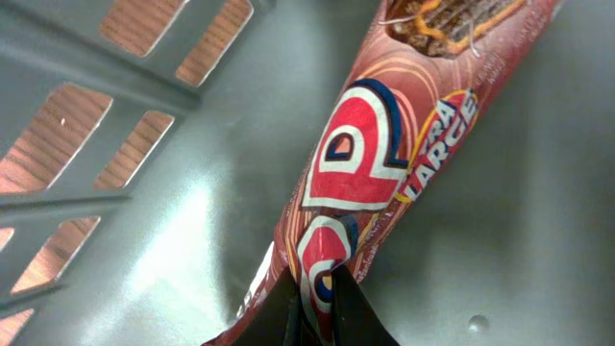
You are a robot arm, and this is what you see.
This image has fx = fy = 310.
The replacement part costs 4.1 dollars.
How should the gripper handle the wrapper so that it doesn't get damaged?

Pinch it gently, since it looks thin and could crumple or tear.

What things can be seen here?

A wrapper, a slotted grey container, dark gripper tips, a wood-like surface

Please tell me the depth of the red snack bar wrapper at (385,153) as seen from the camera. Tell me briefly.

It's roughly 7.4 cm from the lens.

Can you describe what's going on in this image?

A dark gripper is at the end of a shiny reddish-brown wrapper that lies in a grey plastic container with slots in its side.

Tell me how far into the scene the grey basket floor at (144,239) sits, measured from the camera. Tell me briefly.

It's roughly 10.9 cm from the lens.

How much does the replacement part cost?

The replacement part costs 4.1 dollars.

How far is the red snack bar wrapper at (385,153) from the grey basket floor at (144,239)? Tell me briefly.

Estimated: 8.9 cm.

